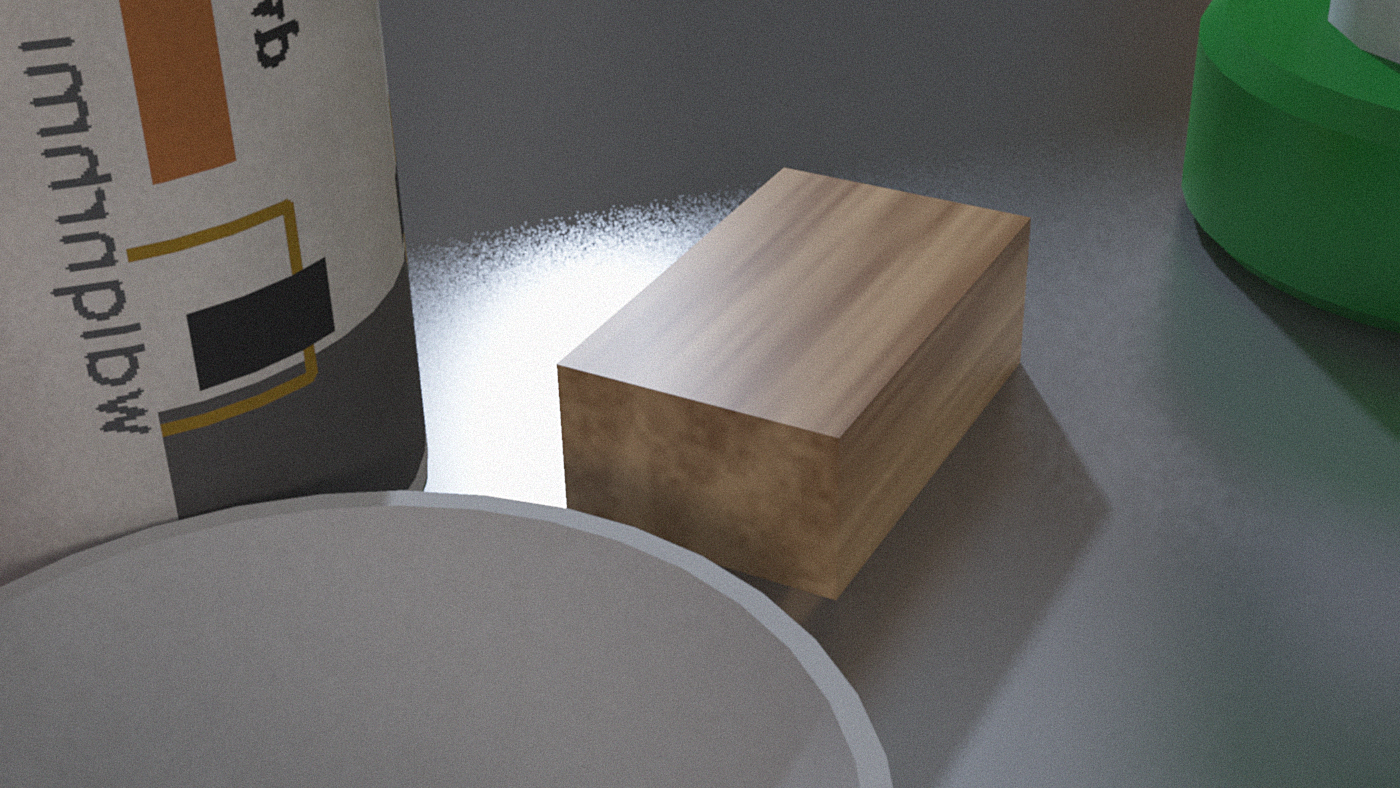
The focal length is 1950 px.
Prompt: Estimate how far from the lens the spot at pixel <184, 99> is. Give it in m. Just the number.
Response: 0.199

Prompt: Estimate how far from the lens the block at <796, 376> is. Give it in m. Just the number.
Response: 0.242

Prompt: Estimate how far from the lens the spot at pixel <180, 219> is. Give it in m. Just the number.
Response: 0.204

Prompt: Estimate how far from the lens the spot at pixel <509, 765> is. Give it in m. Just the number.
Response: 0.210

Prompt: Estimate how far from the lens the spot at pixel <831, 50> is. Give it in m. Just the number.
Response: 0.399

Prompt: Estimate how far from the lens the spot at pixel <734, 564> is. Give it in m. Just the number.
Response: 0.247

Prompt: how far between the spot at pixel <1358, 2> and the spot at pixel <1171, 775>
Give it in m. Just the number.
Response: 0.142

